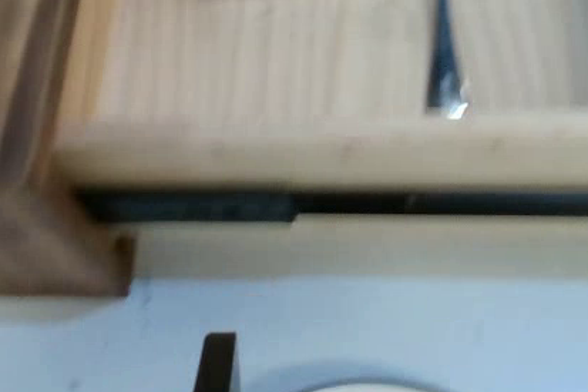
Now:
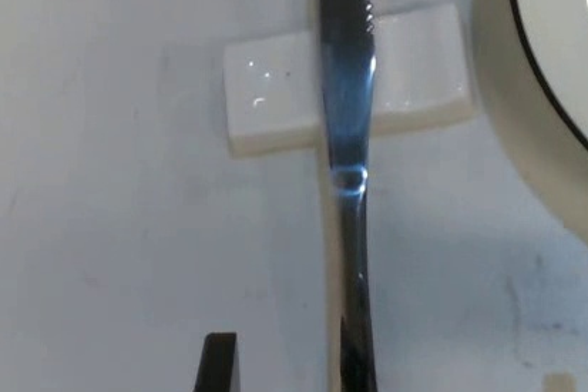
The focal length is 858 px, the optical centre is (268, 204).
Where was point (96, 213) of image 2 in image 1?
out of view
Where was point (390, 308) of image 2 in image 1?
out of view
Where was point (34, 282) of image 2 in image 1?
out of view
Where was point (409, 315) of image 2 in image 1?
out of view
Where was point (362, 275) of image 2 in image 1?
out of view
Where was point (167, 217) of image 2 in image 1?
out of view
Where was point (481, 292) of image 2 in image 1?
out of view
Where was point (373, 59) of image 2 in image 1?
out of view
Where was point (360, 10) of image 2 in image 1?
out of view
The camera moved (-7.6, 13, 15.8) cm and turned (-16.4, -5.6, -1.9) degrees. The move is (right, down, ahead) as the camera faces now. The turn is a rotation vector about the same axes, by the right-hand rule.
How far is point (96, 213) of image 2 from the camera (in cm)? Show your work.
In image 1: out of view, so can't triangulate
Estimated depth: about 28.7 cm
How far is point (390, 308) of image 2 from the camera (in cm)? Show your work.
In image 1: out of view, so can't triangulate
Estimated depth: about 25.7 cm
